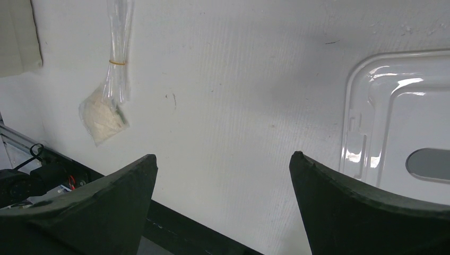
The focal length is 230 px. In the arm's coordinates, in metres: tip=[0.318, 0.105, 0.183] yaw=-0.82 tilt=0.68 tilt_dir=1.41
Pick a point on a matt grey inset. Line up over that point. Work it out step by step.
Matt grey inset: pixel (427, 161)
Going straight down, the gripper lands at: (279, 100)
Error right in the picture: about 0.159 m
Error up in the picture: about -0.044 m
Picture right, in the arm's axes = (cos(yaw), sin(yaw)) = (cos(-0.82), sin(-0.82)) = (0.682, -0.731)
Picture up, in the arm's axes = (-sin(yaw), cos(yaw)) = (0.731, 0.682)
Move = error right * picture right + error up * picture up = 0.159 * (0.682, -0.731) + (-0.044) * (0.731, 0.682) = (0.076, -0.146) m
Goal = tip + move = (0.318, 0.105) + (0.076, -0.146) = (0.394, -0.041) m
Distance to move = sqrt(0.076^2 + (-0.146)^2) = 0.165 m
Already lined up (within 0.02 m)? 0.165 >= 0.02, so no
